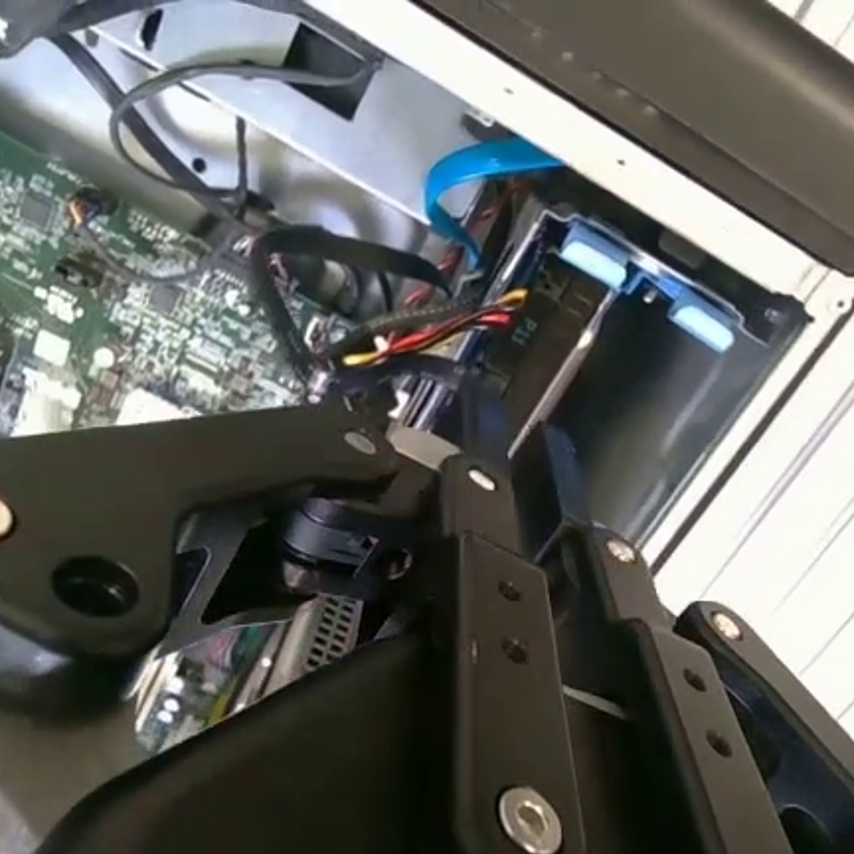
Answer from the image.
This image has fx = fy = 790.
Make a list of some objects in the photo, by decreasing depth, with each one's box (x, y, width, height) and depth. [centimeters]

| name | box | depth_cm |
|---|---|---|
| black cable | [51, 36, 184, 183] | 28.7 |
| black cable | [109, 61, 265, 133] | 23.2 |

